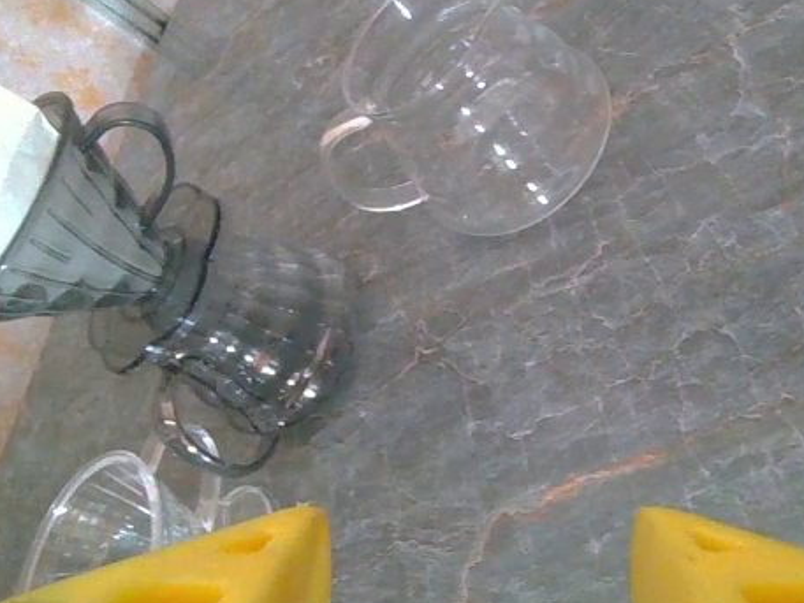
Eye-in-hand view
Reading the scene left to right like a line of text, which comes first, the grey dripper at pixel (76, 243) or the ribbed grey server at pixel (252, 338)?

the grey dripper

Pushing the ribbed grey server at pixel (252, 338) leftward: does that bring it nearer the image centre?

no

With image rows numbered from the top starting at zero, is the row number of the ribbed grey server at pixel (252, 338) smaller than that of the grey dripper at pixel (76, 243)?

no

